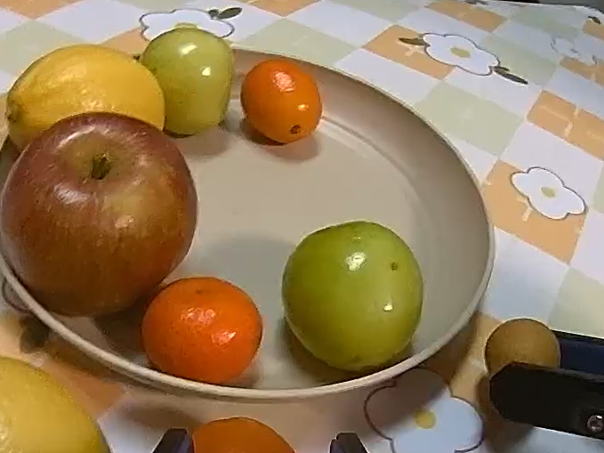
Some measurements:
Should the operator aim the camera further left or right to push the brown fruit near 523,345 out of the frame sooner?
left
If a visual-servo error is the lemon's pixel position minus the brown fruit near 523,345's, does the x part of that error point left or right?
left
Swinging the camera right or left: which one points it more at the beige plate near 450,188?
right
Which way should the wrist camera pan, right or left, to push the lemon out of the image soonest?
right
